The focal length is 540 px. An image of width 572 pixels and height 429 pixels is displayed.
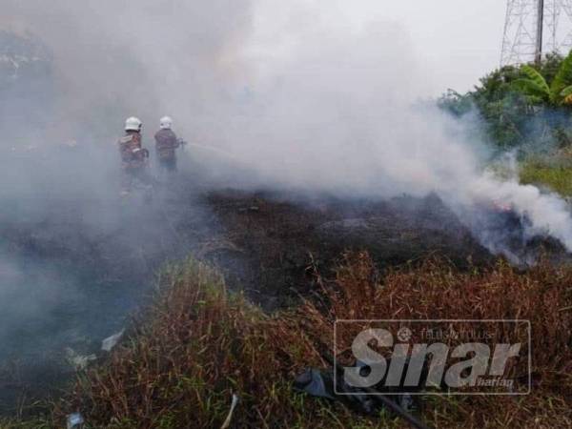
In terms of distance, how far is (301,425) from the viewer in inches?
155

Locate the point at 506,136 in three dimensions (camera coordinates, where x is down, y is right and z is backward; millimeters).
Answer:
(-2161, 6139, -14977)

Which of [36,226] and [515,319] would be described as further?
[36,226]

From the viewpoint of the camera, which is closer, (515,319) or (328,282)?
(515,319)

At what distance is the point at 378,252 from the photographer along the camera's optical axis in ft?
22.7

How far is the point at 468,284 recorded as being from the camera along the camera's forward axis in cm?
498

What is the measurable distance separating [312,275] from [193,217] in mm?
2942

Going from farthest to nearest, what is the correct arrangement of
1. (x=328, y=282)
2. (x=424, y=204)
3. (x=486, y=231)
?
(x=424, y=204)
(x=486, y=231)
(x=328, y=282)

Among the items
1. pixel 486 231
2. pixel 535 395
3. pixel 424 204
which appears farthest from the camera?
pixel 424 204

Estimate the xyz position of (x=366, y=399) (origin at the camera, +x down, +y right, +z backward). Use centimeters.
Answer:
(140, 61, -408)

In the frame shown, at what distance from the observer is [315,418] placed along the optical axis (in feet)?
13.3

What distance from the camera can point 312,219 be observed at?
28.1 feet

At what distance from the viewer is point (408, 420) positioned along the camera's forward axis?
149 inches

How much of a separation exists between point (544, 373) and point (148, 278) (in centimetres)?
408

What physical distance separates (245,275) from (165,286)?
4.03 ft

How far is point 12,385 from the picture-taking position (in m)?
4.42

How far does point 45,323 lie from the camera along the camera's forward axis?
5.32 meters

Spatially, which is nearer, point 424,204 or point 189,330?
point 189,330

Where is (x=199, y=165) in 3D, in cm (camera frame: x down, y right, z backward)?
(-119, -209, -1307)

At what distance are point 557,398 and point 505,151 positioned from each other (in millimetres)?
11291

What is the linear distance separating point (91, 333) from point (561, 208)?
633 cm

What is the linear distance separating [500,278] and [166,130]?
7.67m

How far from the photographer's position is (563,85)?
1661 cm
